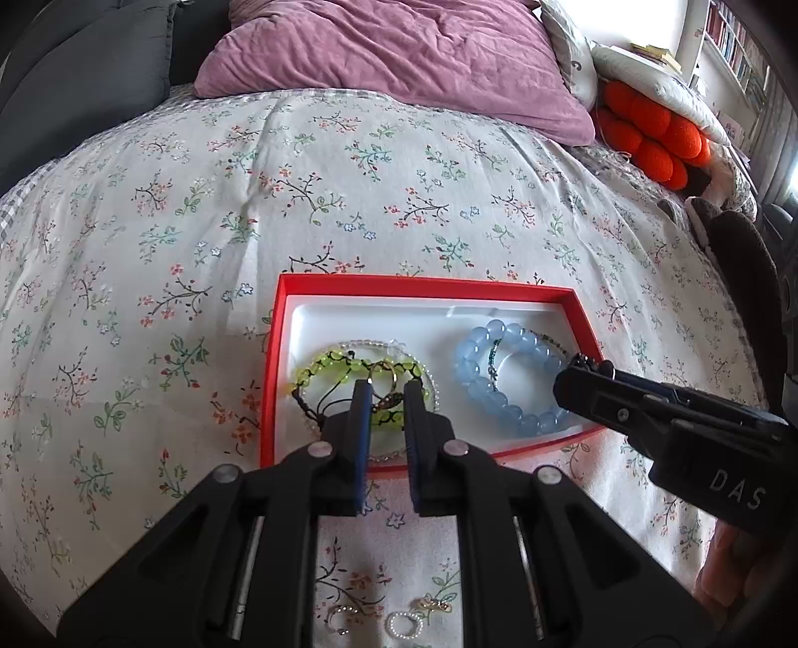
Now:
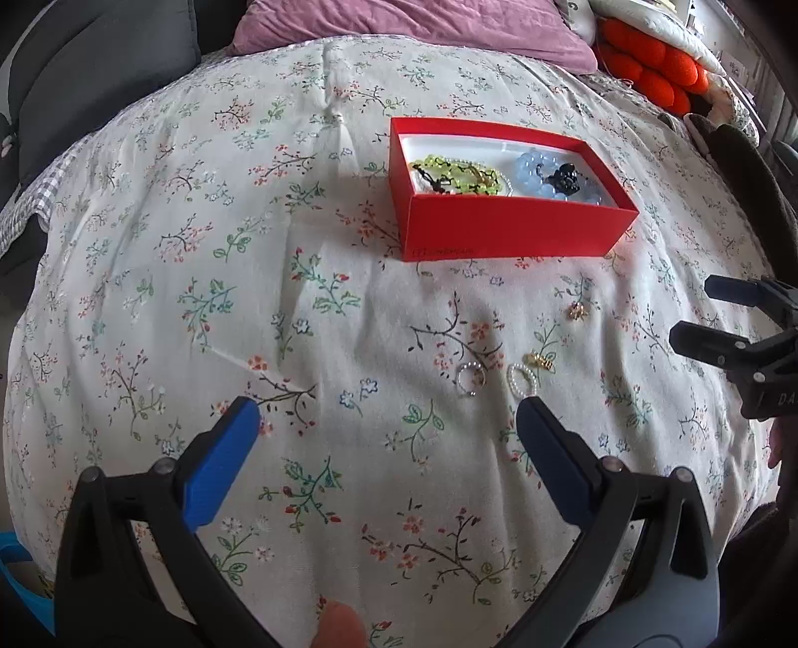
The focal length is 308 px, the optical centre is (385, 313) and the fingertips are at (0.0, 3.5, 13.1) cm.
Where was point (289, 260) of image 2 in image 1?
[156, 463]
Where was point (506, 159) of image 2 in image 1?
[451, 329]
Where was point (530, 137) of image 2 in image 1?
[492, 293]
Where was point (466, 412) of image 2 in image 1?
[338, 643]
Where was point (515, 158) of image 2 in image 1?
[464, 329]
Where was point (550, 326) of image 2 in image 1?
[456, 569]
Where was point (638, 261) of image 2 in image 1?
[606, 450]
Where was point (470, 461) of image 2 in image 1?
out of view
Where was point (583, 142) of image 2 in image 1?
[567, 289]
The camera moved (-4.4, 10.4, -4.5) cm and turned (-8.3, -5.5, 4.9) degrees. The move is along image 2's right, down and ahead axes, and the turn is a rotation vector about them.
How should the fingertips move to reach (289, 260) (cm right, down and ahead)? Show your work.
In image 1: (156, 463)
Lens distortion: too large to triangulate
Depth by eye ≈ 18.4 cm
Right of the camera ≈ -6.0 cm
Down from the camera ≈ -3.3 cm
From the fingertips = (right, down, depth) − fingertips = (-6.0, -3.3, 18.4) − (0.0, 3.5, 13.1) = (-6.0, -6.8, 5.3) cm
If I closed now, would that point be between the fingertips? no
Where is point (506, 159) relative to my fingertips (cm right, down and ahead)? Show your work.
In image 1: (451, 329)
Lens distortion: too large to triangulate
Depth by eye ≈ 20.0 cm
Right of the camera ≈ 9.2 cm
Down from the camera ≈ -11.8 cm
From the fingertips = (right, down, depth) − fingertips = (9.2, -11.8, 20.0) − (0.0, 3.5, 13.1) = (9.2, -15.3, 6.9) cm
If I closed now, would that point be between the fingertips? no
